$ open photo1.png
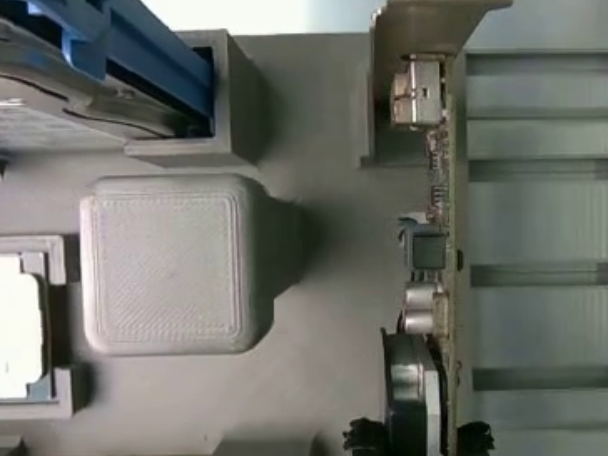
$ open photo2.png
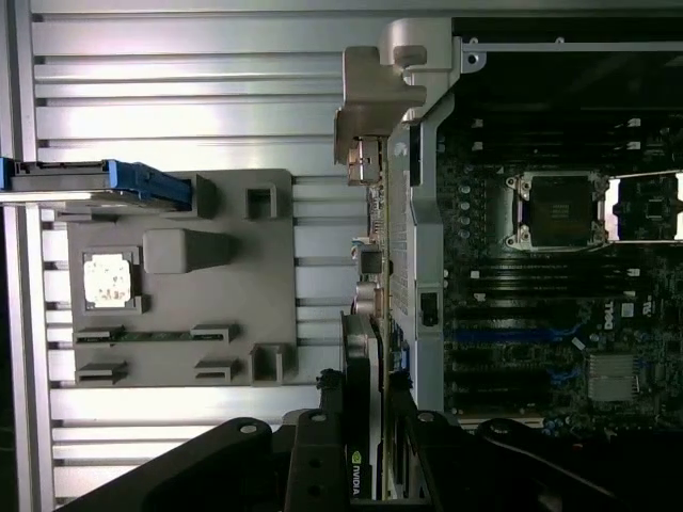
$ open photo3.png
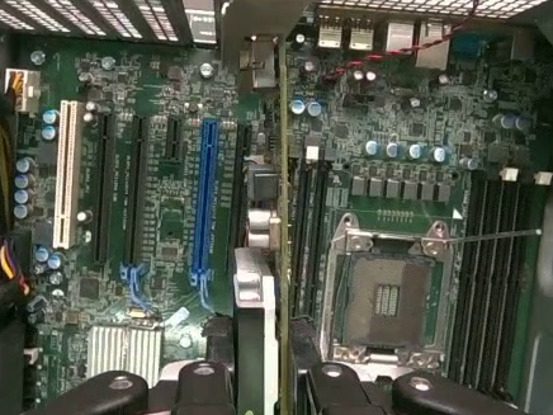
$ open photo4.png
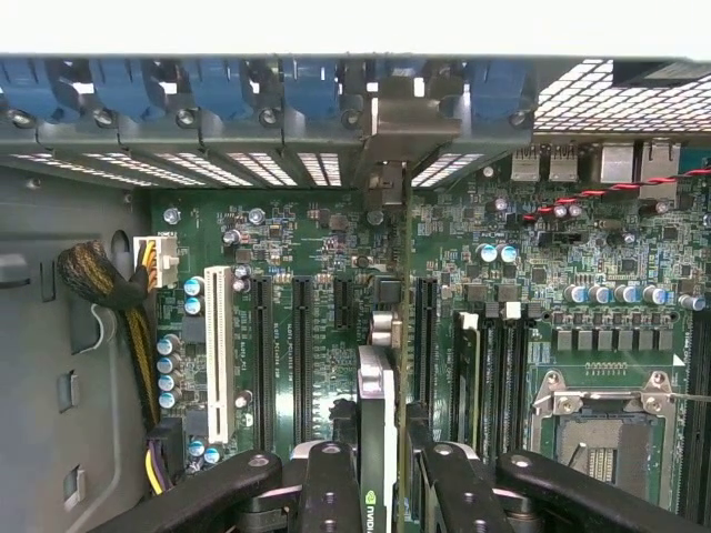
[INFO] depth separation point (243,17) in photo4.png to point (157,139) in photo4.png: 1.7 inches
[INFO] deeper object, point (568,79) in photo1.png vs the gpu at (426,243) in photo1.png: Point (568,79) in photo1.png
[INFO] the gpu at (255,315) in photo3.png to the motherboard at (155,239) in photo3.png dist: 6.9 inches
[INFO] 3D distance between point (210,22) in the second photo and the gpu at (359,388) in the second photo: 15.7 inches
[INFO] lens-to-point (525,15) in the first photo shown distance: 9.4 inches
